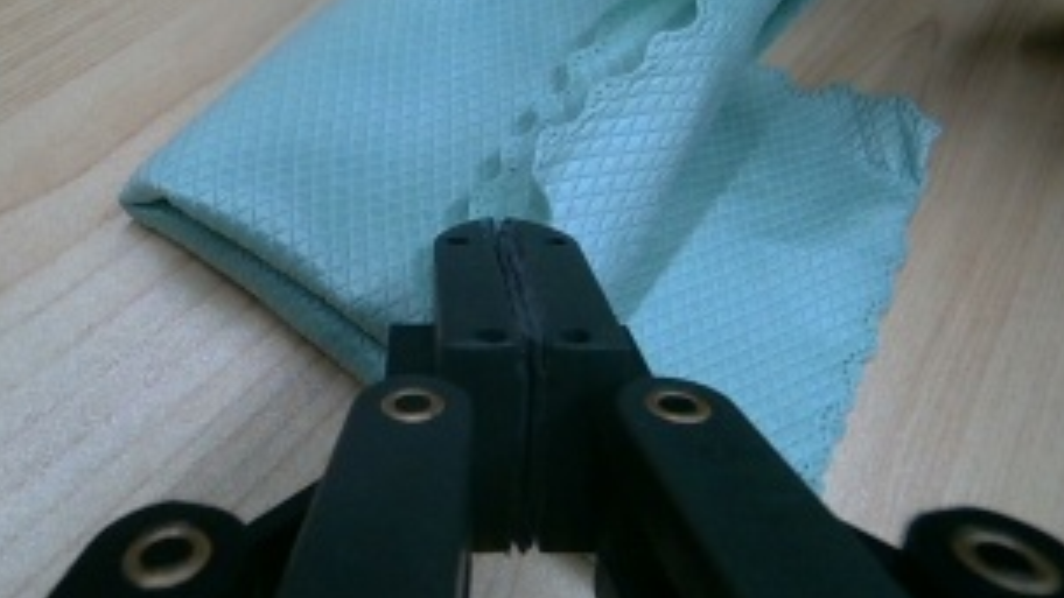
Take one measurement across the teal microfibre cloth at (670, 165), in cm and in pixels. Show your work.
Physical span ≈ 14.2 cm
Edge pixels: (254, 68), (905, 220)
Span in pixels = √((905 − 254)² + (220 − 68)²) = 669 px
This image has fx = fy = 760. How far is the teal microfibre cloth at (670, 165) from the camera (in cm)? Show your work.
Depth = focal length × physical span ÷ span in pixels = 760 × 14.2 ÷ 669 = 16.1 cm
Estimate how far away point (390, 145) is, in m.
0.13
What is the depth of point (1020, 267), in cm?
16.8
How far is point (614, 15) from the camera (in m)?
0.15
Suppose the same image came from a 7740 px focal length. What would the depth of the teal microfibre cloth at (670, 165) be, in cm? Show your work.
Depth = focal length × physical span ÷ span in pixels = 7740 × 14.2 ÷ 669 = 164.3 cm
